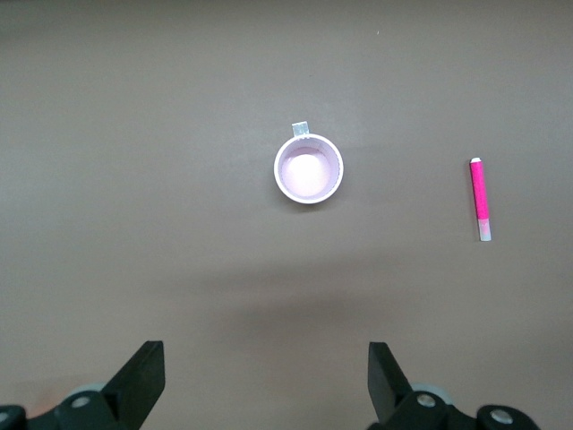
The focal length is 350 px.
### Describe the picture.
A pale round cup and a bright pink marker lie on a plain grey surface, with two black gripper fingers at the bottom edge.

### What's the depth of the pink cup at (309, 169) in this frame in inches? Return JSON.
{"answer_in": 20.9}

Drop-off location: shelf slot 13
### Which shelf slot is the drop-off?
The drop-off is shelf slot 13.

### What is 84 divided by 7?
It's 12.

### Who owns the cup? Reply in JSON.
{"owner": null, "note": "can't tell from the photo"}

